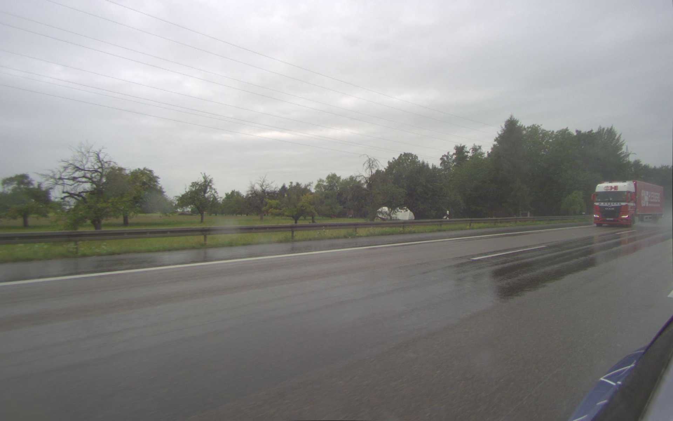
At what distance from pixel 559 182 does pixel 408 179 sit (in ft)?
97.9

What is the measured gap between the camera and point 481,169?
54085 mm

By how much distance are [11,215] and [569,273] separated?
4846 cm

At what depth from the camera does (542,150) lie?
5899 centimetres

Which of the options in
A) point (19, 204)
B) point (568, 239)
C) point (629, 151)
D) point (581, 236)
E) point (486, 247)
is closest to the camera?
point (486, 247)

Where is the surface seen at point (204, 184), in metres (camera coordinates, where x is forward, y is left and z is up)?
(50.37, 18.42, 3.15)

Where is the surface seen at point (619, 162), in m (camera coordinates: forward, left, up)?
(62.87, -51.98, 7.56)

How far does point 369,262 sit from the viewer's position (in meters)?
9.34

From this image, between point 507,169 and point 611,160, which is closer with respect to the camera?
point 507,169

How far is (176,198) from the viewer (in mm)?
52801

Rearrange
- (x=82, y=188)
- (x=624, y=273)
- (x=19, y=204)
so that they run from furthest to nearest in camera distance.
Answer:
1. (x=19, y=204)
2. (x=82, y=188)
3. (x=624, y=273)

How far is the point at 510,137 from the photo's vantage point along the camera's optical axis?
174ft

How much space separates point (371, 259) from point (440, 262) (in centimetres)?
185

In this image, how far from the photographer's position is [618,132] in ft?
252

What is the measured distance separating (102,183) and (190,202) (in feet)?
77.8

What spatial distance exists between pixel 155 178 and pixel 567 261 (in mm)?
47154

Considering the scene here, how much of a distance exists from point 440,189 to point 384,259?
38575mm

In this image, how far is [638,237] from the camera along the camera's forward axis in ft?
101

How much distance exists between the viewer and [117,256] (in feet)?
35.6

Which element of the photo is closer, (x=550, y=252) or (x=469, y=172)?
(x=550, y=252)

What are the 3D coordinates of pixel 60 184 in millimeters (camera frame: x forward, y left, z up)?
(22017, 17208, 1376)

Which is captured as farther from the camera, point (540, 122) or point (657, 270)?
point (540, 122)

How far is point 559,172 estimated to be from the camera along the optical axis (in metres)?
62.0
